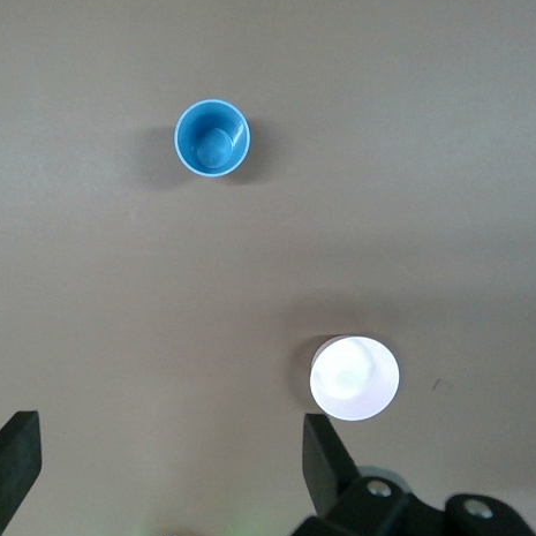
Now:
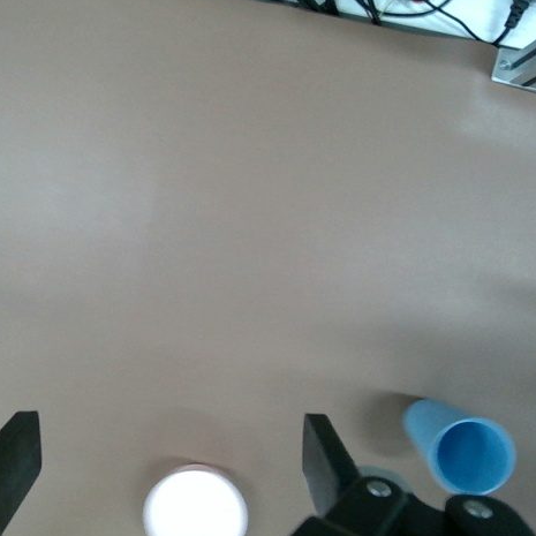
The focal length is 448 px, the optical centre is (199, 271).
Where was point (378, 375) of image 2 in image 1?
[481, 206]
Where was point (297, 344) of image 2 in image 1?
[400, 199]
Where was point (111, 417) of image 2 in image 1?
[245, 318]
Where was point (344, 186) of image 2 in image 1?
[409, 33]
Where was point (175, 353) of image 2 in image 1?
[289, 241]
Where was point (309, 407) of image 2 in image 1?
[424, 254]
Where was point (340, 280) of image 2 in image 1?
[426, 127]
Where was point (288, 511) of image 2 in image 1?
[426, 352]
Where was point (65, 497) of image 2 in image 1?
[222, 401]
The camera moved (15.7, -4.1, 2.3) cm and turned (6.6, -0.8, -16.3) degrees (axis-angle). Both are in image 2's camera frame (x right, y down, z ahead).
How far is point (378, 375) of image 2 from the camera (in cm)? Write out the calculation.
Match in image 1: (481, 206)
Lens distortion: small
Without the rotation = (481, 206) rotated by (-6.6, 0.8, 16.3) degrees = (490, 340)
Disparity in x = 490 − 378 = 112 px
Pixels from centre = 490 − 199 = 291 px
Depth = (focal length × move right − pixels from centre × move ahead) / disparity = (448 × 15.7 − 291 × 2.3) / 112 = (7033.6 − 669.3) / 112 = 6364.3 / 112 = 56.8 cm
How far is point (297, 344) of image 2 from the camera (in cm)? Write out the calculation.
Match in image 1: (400, 199)
Lens distortion: small
Without the rotation = (400, 199) rotated by (-6.6, 0.8, 16.3) degrees = (411, 310)
Disparity in x = 411 − 297 = 114 px
Pixels from centre = 411 − 199 = 212 px
Depth = (focal length × move right − pixels from centre × move ahead) / disparity = (448 × 15.7 − 212 × 2.3) / 114 = (7033.6 − 487.6) / 114 = 6546 / 114 = 57.4 cm
